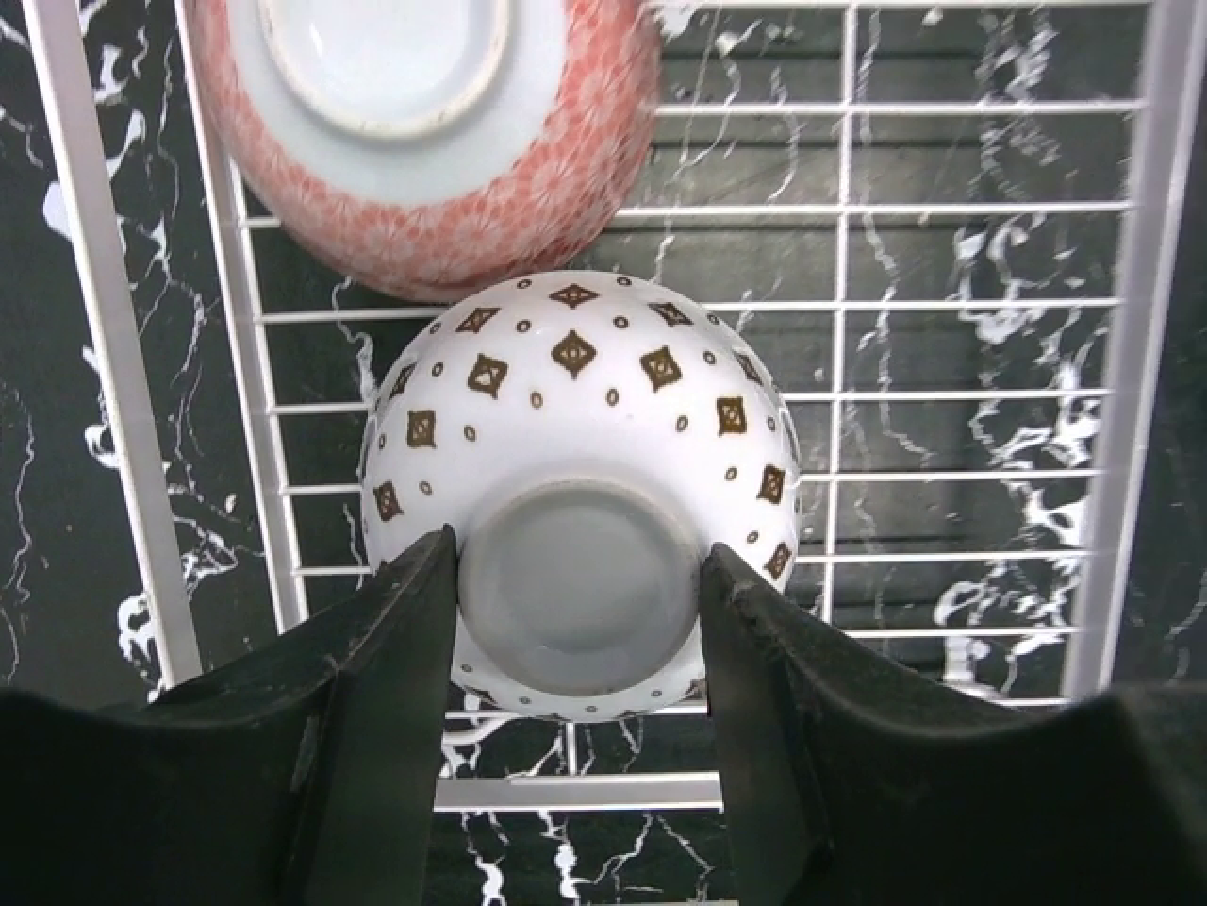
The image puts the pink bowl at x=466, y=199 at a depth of 6.4 in.
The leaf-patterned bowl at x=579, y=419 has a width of 3.9 in.
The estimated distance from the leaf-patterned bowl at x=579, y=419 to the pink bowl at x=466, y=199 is 2.3 in.
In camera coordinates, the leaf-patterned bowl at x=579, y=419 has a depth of 5.8 in.
